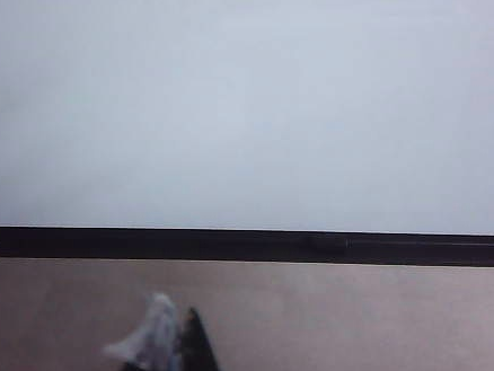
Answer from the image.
### Lateral shift needed to align the end effector with the whiteboard at pixel (170,40)? A rough figure will do.
left: 0.04 m

### Is the gripper going to be short of the whiteboard at pixel (170,40) even after moving 0.7 m in the direction it points?
no

